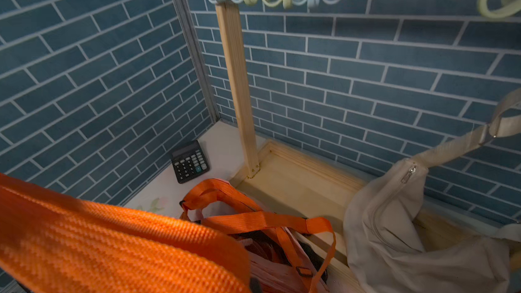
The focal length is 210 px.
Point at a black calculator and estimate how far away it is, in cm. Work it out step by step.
Pixel: (188, 158)
Edges: (174, 169), (203, 154)
Apparent span = √((203 - 174)² + (169 - 154)²) = 33 px
True span ≈ 11.6 cm
Distance from the camera = focal length × true span / apparent span = 210 × 11.6 / 33 = 73.8 cm
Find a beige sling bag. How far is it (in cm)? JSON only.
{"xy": [443, 288], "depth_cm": 31.2}
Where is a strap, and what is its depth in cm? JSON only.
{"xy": [459, 147], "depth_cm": 30.3}
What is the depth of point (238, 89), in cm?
48.0
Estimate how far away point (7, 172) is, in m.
0.505
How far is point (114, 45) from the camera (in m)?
0.578
